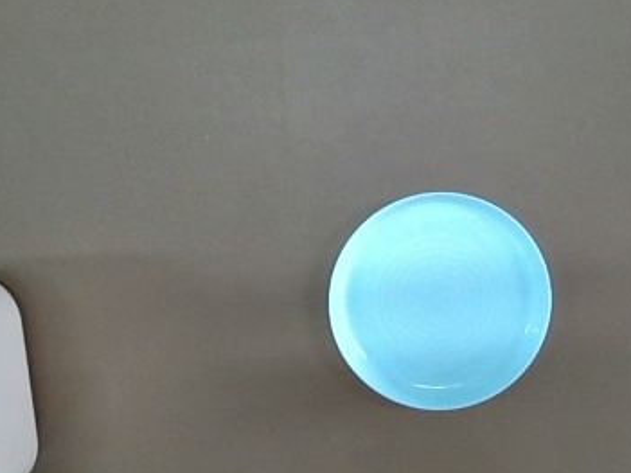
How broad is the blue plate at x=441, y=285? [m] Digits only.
0.183

